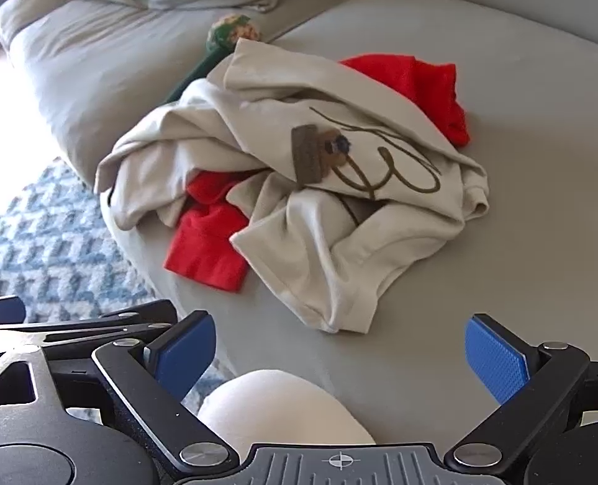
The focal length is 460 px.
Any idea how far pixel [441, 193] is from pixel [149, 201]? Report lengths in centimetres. Somewhere around 26.5 cm.
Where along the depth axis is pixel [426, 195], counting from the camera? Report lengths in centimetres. Looks like 33.4 cm.
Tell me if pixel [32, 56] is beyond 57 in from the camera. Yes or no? No
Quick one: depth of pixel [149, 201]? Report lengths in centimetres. Close to 42.7 cm.
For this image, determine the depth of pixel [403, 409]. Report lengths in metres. That's 0.276 m.
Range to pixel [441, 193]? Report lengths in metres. Its depth is about 0.339 m.
